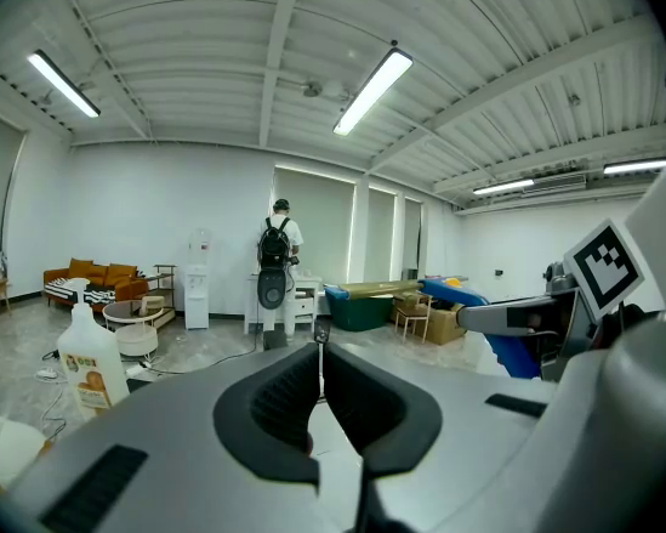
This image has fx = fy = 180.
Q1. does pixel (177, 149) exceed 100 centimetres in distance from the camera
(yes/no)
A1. yes

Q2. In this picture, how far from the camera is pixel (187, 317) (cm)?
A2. 210.4 centimetres

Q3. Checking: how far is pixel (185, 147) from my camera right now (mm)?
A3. 2224 millimetres

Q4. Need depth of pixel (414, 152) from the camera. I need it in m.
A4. 2.919 metres

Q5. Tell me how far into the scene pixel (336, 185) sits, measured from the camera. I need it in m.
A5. 3.589 metres

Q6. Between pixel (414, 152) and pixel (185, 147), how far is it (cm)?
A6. 414.0 centimetres

